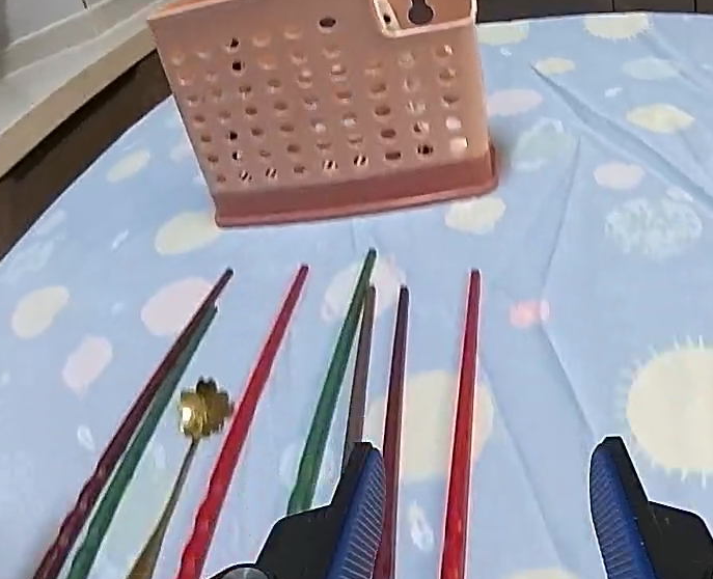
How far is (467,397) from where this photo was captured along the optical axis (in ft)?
0.82

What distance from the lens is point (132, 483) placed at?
0.26 meters

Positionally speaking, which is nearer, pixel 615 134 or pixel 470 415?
pixel 470 415

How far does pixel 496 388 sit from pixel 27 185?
2.103 feet

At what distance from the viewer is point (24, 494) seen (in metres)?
0.28

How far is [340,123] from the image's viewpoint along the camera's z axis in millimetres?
354

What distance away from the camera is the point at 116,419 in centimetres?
29.7

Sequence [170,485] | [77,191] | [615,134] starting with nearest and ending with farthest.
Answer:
[170,485], [615,134], [77,191]

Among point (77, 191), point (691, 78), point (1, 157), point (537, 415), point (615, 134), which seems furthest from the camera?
point (1, 157)

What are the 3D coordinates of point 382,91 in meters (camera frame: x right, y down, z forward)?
(0.012, -0.107, 0.341)

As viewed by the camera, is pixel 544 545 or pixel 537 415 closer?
pixel 544 545

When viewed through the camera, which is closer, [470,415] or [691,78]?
[470,415]

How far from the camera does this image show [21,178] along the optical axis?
2.196 feet

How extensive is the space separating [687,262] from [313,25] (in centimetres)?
22.3

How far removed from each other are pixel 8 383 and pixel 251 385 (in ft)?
0.59

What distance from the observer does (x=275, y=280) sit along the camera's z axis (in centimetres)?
35.2

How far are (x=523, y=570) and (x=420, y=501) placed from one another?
0.152 ft

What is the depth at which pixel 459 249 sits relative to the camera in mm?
330

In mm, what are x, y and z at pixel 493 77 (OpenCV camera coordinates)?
(108, -176, 504)

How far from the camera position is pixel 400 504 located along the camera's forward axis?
8.74 inches

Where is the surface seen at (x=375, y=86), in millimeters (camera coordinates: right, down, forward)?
(8, -110, 339)

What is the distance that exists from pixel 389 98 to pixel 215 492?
22.0cm

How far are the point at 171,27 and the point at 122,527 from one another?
0.26 meters
